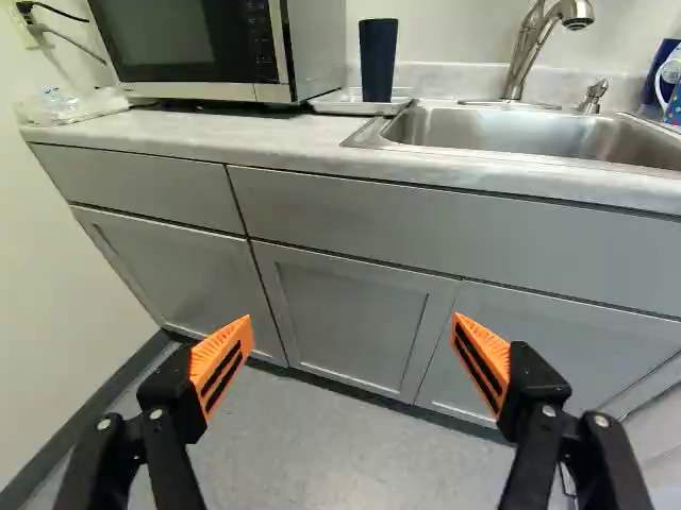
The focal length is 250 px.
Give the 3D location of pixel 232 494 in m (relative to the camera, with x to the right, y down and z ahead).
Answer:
(-0.324, 0.637, 0.687)

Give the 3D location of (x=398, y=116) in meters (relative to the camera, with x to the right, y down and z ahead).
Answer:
(0.108, -0.330, 0.564)

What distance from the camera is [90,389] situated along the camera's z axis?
821 millimetres

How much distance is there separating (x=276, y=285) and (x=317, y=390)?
474 mm

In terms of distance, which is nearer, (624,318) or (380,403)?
(624,318)

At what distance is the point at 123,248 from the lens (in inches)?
29.96

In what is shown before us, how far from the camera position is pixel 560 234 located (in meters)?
0.358

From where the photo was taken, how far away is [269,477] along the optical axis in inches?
28.21

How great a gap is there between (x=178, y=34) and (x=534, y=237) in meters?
0.796

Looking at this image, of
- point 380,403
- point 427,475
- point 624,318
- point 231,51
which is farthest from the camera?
point 380,403

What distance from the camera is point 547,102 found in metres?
0.693

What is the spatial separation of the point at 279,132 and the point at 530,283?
526 millimetres

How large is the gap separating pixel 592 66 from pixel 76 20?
1.333 meters

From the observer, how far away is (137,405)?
2.824 feet

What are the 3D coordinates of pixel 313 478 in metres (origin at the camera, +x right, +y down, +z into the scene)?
(-0.104, 0.613, 0.717)

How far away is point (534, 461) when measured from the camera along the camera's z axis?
0.086m

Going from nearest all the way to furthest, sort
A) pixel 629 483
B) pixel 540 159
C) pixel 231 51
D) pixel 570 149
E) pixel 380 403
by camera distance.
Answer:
pixel 629 483, pixel 540 159, pixel 231 51, pixel 570 149, pixel 380 403

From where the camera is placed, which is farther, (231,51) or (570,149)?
(570,149)

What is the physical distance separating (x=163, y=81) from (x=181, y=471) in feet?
2.742

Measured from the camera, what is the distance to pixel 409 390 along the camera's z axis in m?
0.783

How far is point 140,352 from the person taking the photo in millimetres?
955

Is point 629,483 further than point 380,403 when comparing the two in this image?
No

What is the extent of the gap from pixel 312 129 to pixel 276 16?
20.5cm
